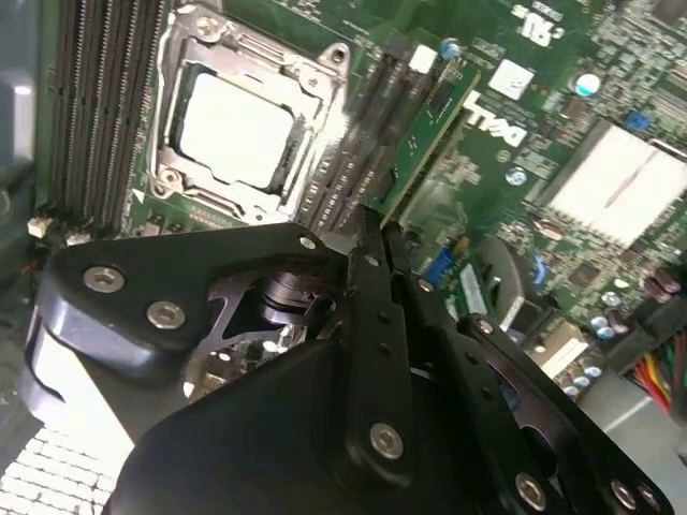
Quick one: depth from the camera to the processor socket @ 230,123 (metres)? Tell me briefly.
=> Roughly 0.183 m.
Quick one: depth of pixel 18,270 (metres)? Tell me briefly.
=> Roughly 0.231 m.
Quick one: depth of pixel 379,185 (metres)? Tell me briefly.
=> Roughly 0.186 m.
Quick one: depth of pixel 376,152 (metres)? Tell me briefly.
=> Roughly 0.189 m.
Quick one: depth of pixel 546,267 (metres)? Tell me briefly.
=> Roughly 0.213 m.
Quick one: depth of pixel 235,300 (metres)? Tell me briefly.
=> Roughly 0.103 m.
